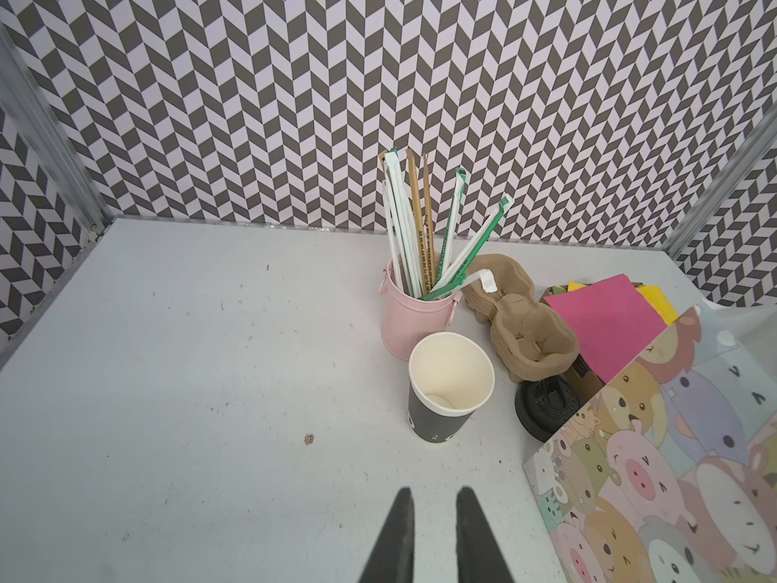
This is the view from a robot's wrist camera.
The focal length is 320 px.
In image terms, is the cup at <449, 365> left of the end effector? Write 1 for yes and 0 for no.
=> 0
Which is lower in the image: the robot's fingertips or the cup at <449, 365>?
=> the robot's fingertips
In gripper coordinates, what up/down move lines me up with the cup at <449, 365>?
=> down: 125 millimeters
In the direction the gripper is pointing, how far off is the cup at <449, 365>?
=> 250 millimeters
